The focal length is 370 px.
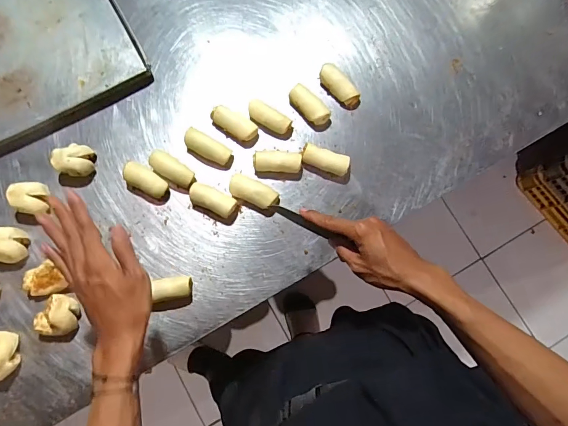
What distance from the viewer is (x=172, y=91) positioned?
675 millimetres

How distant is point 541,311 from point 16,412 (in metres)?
1.974

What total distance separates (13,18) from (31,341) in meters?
0.594

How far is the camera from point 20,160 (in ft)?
2.130

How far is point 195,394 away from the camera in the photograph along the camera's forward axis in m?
1.298

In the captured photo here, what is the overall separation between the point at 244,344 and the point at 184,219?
34.02 inches

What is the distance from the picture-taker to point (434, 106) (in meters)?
0.680

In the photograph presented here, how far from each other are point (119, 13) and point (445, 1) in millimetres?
624

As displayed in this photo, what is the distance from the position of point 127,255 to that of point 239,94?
379mm

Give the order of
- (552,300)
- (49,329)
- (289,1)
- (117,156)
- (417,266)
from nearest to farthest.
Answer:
1. (417,266)
2. (49,329)
3. (117,156)
4. (289,1)
5. (552,300)

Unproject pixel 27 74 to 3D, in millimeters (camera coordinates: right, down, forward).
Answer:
(-471, -255, 683)

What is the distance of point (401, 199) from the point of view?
0.646 meters

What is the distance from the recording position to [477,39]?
2.320ft

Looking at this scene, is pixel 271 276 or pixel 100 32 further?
pixel 100 32

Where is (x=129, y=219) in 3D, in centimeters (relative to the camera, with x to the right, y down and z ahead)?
(-26.3, 1.1, 63.2)

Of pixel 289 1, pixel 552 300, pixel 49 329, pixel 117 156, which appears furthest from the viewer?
pixel 552 300

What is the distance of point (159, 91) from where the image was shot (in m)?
0.674

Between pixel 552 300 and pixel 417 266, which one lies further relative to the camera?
pixel 552 300

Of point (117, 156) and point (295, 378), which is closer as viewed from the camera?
point (295, 378)

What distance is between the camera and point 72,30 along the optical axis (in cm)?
69.9

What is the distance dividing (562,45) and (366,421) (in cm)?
79.0

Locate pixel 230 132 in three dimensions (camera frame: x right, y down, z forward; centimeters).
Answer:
(-9.3, -14.0, 64.3)

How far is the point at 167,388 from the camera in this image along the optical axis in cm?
128.8
